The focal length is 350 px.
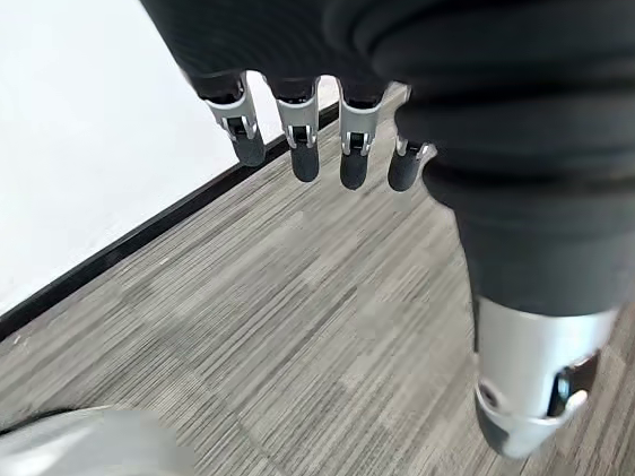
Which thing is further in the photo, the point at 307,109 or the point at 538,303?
the point at 307,109

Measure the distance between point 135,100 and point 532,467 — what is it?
0.926 metres

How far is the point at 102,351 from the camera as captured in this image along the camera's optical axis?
21.52 inches

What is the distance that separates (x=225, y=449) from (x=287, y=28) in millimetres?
618

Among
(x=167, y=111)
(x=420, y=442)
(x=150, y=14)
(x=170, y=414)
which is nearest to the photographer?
(x=150, y=14)

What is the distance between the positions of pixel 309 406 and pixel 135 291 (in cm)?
35.4

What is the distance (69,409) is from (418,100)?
64.5 centimetres

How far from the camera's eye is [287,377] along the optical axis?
608 mm

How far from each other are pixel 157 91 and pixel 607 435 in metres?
1.094

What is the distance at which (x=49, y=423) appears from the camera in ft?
1.624

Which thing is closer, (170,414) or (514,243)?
(514,243)

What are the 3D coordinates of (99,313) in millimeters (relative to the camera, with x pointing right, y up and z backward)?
(-343, -121, -565)

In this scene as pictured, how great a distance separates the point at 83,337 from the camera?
54.7 centimetres

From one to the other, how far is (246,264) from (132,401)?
284 millimetres

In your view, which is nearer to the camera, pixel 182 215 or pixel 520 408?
pixel 520 408

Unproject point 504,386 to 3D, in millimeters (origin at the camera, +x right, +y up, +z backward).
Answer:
(38, -30, -69)

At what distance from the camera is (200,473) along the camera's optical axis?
0.521 meters

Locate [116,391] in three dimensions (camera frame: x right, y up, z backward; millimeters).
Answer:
(-304, -234, -531)

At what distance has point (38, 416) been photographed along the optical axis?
0.495m

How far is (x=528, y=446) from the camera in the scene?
7.5 centimetres

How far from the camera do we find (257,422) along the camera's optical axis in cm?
56.8

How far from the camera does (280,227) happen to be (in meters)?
0.712

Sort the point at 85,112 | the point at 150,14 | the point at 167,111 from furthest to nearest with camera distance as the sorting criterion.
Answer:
the point at 167,111
the point at 85,112
the point at 150,14
